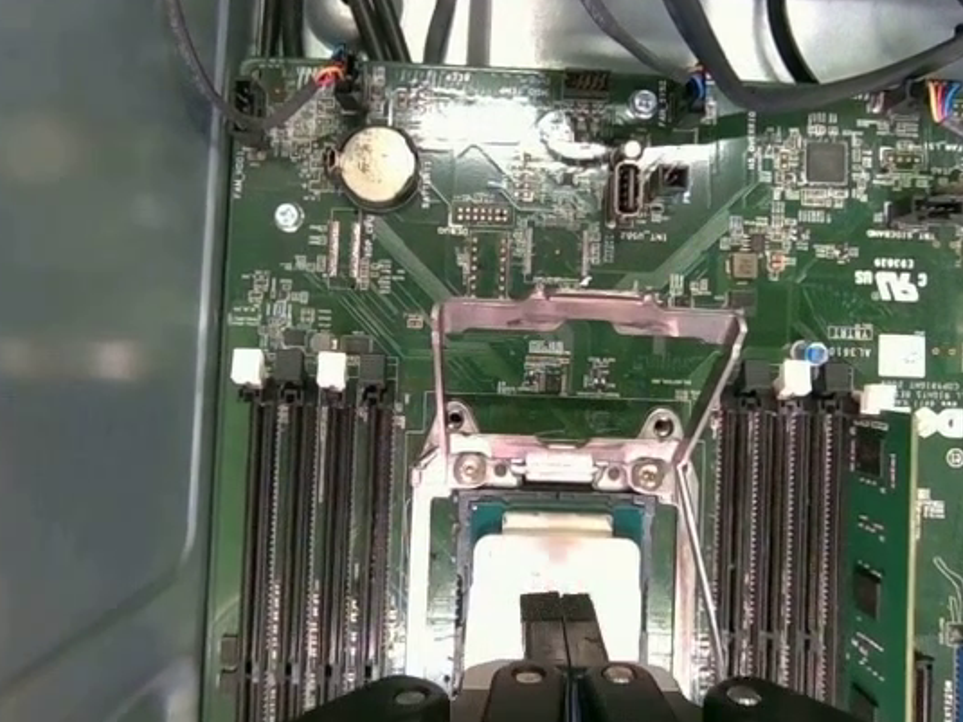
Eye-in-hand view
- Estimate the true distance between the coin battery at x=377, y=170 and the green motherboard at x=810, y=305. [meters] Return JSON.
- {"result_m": 0.122}
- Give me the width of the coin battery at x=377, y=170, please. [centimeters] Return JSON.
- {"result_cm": 2.2}
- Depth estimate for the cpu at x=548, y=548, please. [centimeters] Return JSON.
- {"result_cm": 18.1}
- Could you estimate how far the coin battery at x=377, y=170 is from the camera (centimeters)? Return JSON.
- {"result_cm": 18.7}
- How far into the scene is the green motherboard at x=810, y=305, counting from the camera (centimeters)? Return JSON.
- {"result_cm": 19.5}
